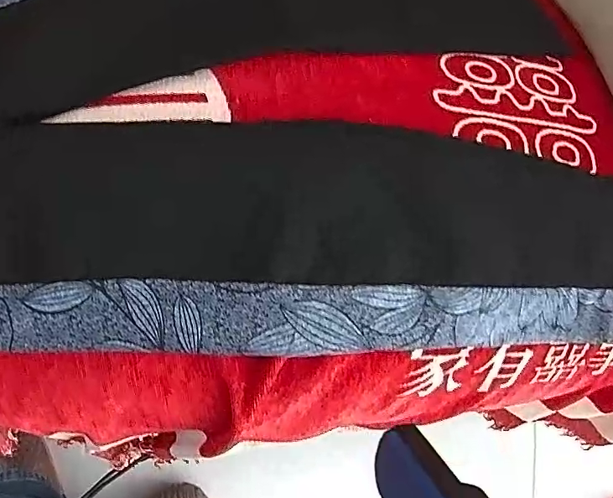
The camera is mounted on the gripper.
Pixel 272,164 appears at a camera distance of 13.6 in.
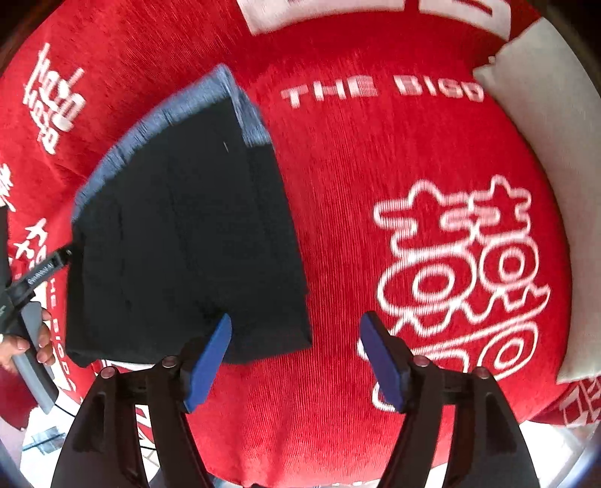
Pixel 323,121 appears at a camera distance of 7.0 in.
